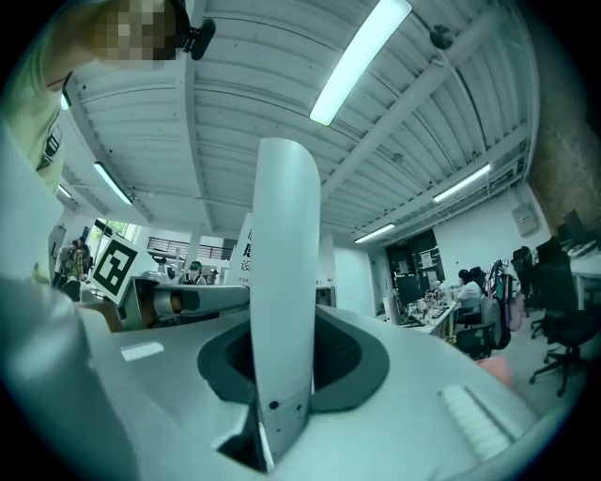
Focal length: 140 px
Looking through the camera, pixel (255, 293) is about 2.6 inches away.
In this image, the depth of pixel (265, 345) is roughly 2.5 inches.
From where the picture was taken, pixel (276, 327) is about 2.6 inches away.
